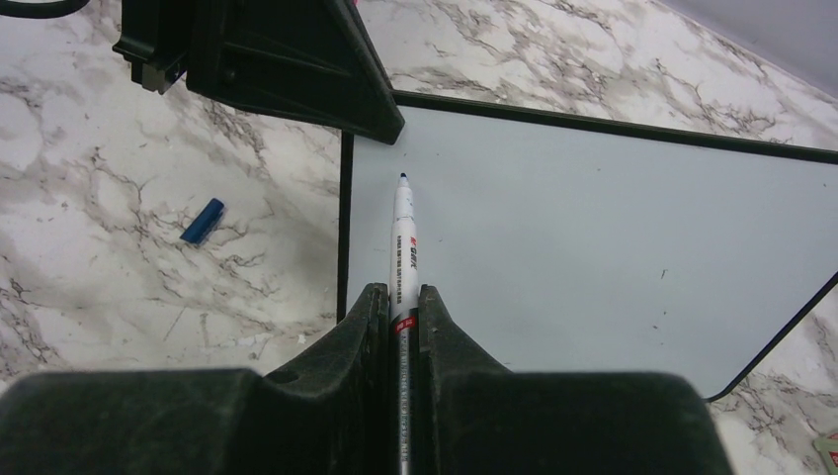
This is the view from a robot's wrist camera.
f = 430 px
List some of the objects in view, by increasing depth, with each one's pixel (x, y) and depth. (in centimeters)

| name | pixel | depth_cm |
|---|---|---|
| whiteboard | [553, 248] | 23.9 |
| blue pen cap | [199, 230] | 34.0 |

